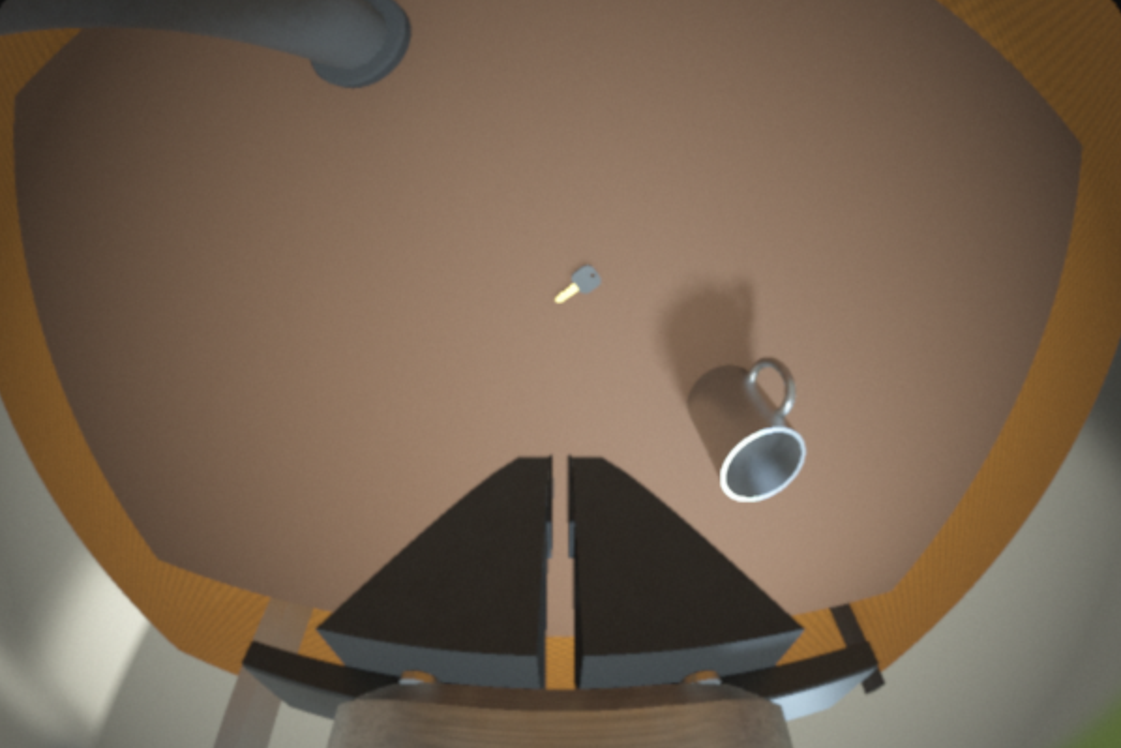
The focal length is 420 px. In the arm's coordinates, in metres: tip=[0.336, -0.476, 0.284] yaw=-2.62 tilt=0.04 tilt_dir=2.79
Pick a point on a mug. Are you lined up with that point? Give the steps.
Mug: pixel (743, 417)
Where the gripper would land: (552, 252)
Offset right in the image ≈ 0.162 m
Offset up in the image ≈ -0.115 m
Image right, in the arm's axes = (cos(yaw), sin(yaw)) = (cos(-2.62), sin(-2.62)) = (-0.867, -0.498)
Image up, in the arm's axes = (-sin(yaw), cos(yaw)) = (0.498, -0.867)
Move = offset right × image right + offset up × image up = 0.162 × (-0.867, -0.498) + (-0.115) × (0.498, -0.867) = (-0.198, 0.019) m
New position = tip + move = (0.336, -0.476) + (-0.198, 0.019) = (0.138, -0.457) m
Length of the move = √((-0.198)² + 0.019²) = 0.199 m
Lined up (within 0.02 m)? 0.199 ≥ 0.02, so no
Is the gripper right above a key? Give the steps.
Key: pixel (582, 282)
Where the gripper would land: (552, 252)
Offset right in the image ≈ 0.026 m
Offset up in the image ≈ -0.025 m
Image right, in the arm's axes = (cos(yaw), sin(yaw)) = (cos(-2.62), sin(-2.62)) = (-0.867, -0.498)
Image up, in the arm's axes = (-sin(yaw), cos(yaw)) = (0.498, -0.867)
Move = offset right × image right + offset up × image up = 0.026 × (-0.867, -0.498) + (-0.025) × (0.498, -0.867) = (-0.035, 0.009) m
New position = tip + move = (0.336, -0.476) + (-0.035, 0.009) = (0.301, -0.467) m
Length of the move = √((-0.035)² + 0.009²) = 0.036 m
Lined up (within 0.02 m)? 0.036 ≥ 0.02, so no
